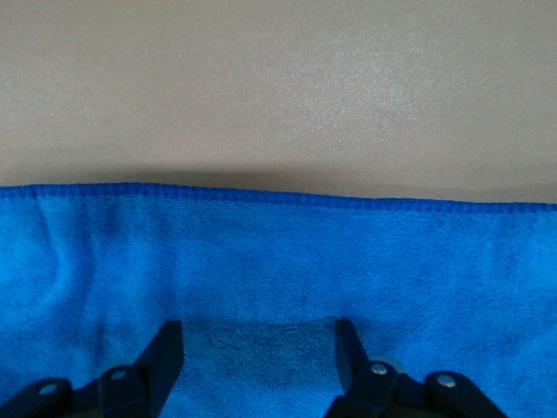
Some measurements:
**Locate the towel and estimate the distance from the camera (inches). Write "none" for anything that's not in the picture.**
(x=278, y=249), 5.8 inches

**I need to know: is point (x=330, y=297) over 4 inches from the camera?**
Yes.

